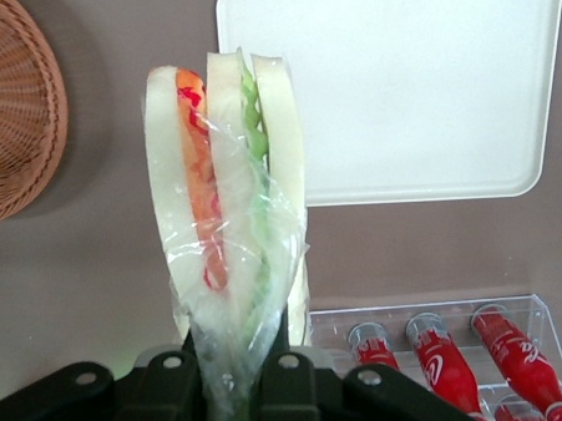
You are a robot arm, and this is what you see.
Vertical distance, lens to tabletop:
55.9 cm
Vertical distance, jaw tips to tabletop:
41.8 cm
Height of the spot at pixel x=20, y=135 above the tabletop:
1.6 cm
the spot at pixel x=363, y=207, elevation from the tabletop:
0.0 cm
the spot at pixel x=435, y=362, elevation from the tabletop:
8.6 cm
